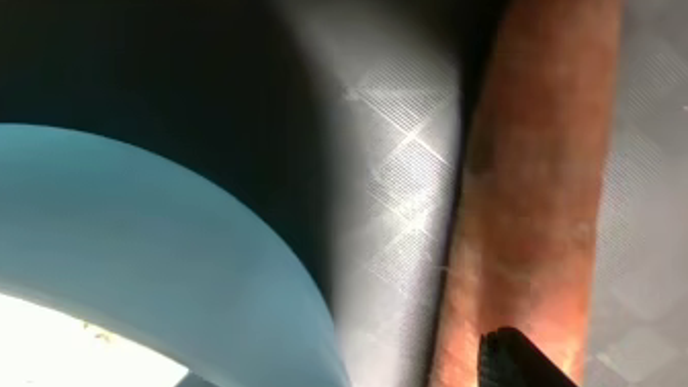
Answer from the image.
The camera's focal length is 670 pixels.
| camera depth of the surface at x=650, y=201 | 11.2 cm |
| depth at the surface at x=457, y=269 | 11.0 cm |
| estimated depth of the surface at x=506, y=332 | 9.0 cm |
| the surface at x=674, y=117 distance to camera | 10.3 cm |
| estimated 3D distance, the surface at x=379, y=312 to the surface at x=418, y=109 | 4.3 cm |
